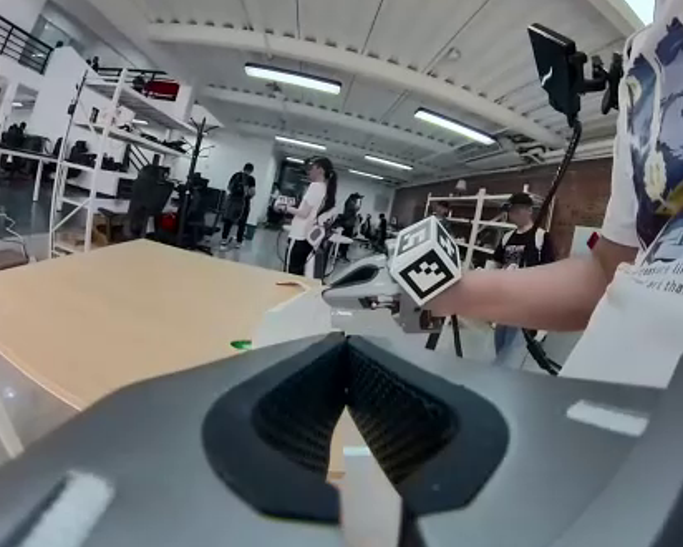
Is the spot at (269, 297) or is the spot at (166, 50) the farther one from the camera? Answer: The spot at (166, 50).
dist the spot at (166, 50) to the spot at (269, 297)? A rough figure will do. Say it as you would aloud. Answer: Three hundred seventy-nine centimetres.
what is distance between the spot at (367, 201) and the spot at (455, 2)
A rough figure will do. Say it as you would aloud. Answer: Four hundred thirty-eight centimetres.
By what amount is the spot at (418, 198) deeper than the spot at (455, 2)? A rough figure will do. Say it as you would aloud. Answer: Four hundred one centimetres.
